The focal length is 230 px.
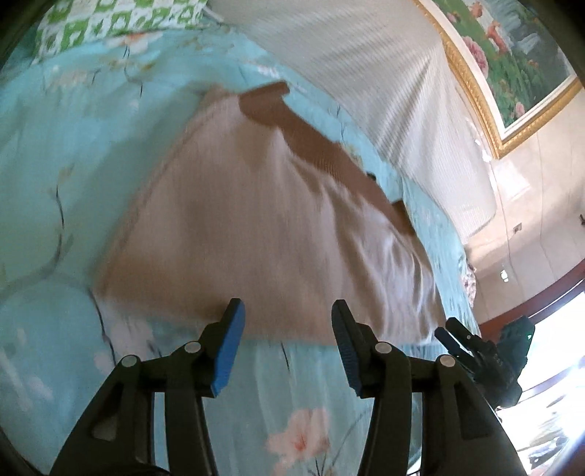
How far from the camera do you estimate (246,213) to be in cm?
16.8

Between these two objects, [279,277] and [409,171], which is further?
[409,171]

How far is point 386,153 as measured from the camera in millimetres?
573

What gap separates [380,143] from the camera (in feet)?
1.806

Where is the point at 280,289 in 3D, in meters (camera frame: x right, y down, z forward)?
(-0.006, 0.031, 0.164)

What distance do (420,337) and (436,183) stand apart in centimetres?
60.7

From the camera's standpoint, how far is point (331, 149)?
297mm

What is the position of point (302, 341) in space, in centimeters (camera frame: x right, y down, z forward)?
(1.1, 7.3, 16.5)

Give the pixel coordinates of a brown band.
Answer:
[322,150]

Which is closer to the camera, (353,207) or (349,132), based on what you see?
(353,207)

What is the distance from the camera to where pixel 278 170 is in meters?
0.207

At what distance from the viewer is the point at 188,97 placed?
19.7cm

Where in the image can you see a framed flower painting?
(512,59)

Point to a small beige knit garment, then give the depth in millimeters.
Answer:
(256, 227), 169 millimeters

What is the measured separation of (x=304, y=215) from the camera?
20.6cm

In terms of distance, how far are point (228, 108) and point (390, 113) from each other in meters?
0.474

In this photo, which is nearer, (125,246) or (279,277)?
(125,246)

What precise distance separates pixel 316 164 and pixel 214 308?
0.209 meters

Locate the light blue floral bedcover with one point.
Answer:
[55,176]

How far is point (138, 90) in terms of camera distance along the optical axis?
156 mm

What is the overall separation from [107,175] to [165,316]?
0.106 meters
